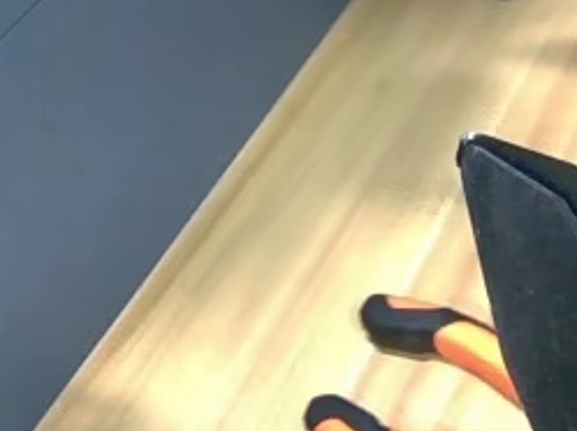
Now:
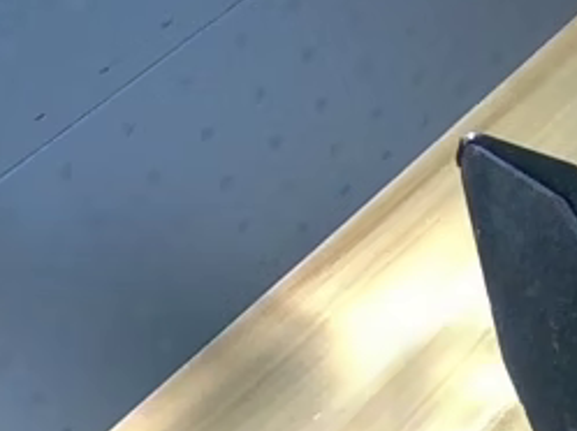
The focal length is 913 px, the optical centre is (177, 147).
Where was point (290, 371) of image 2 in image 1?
out of view
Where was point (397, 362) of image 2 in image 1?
[209, 419]
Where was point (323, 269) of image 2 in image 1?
[122, 340]
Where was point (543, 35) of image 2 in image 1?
[298, 58]
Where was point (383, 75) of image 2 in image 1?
[137, 130]
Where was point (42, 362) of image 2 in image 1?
out of view
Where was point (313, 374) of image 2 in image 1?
out of view
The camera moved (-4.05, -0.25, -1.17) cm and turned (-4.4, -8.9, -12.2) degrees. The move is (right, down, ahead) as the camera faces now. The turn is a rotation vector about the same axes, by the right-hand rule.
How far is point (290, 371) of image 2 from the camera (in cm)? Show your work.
In image 1: out of view, so can't triangulate
Depth ≈ 36.5 cm
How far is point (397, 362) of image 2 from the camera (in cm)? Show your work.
In image 1: (209, 419)
Lens distortion: small
Without the rotation = (209, 419) rotated by (4.4, 8.9, 12.2) degrees = (299, 363)
Parallax in x = 299 - 397 = -98 px
Pixels from centre = 299 - 177 = 122 px
Depth = (focal length * move right - pixels from centre * move ahead) / parallax = (913 * (-4.05) - 122 * (-1.17)) / (-98) = (-3697.65 - (-142.74)) / (-98) = -3554.91 / (-98) = 36.3 cm
